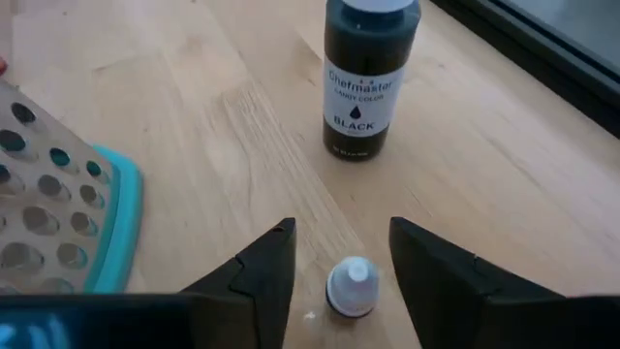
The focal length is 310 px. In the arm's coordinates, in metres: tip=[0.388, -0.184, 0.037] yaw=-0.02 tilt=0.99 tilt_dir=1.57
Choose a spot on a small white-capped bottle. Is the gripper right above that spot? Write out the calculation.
Small white-capped bottle: at (351, 285)
Where the gripper would land: (338, 267)
Error right in the picture ≈ 0.001 m
Error up in the picture ≈ -0.021 m
Picture right, in the arm's axes = (cos(yaw), sin(yaw)) = (cos(-0.02), sin(-0.02)) = (1.000, -0.020)
Picture up, in the arm's axes = (-sin(yaw), cos(yaw)) = (0.020, 1.000)
Move = error right · picture right + error up · picture up = 0.001 · (1.000, -0.020) + (-0.021) · (0.020, 1.000) = (0.001, -0.021) m
Target = tip + move = (0.388, -0.184) + (0.001, -0.021) = (0.389, -0.205) m
Length of the move = √(0.001² + (-0.021)²) = 0.021 m
Lined up (within 0.02 m)? 0.021 ≥ 0.02, so no
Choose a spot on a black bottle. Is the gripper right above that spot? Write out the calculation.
Black bottle: at (368, 72)
Where the gripper would land: (338, 267)
Error right in the picture ≈ 0.011 m
Error up in the picture ≈ 0.050 m
Picture right, in the arm's axes = (cos(yaw), sin(yaw)) = (cos(-0.02), sin(-0.02)) = (1.000, -0.020)
Picture up, in the arm's axes = (-sin(yaw), cos(yaw)) = (0.020, 1.000)
Move = error right · picture right + error up · picture up = 0.011 · (1.000, -0.020) + 0.050 · (0.020, 1.000) = (0.012, 0.050) m
Target = tip + move = (0.388, -0.184) + (0.012, 0.050) = (0.400, -0.134) m
Length of the move = √(0.012² + 0.050²) = 0.051 m
Lined up (within 0.02 m)? 0.051 ≥ 0.02, so no
